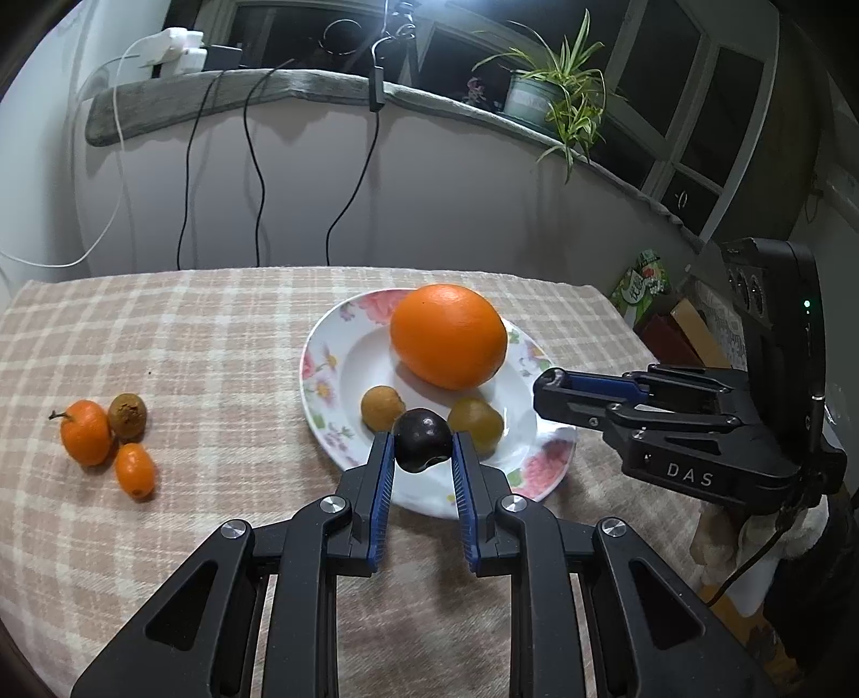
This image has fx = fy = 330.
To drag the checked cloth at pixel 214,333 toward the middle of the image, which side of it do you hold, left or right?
Right
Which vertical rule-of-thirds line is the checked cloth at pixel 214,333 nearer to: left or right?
Left
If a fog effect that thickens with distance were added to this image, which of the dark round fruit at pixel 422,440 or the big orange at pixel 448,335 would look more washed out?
The big orange
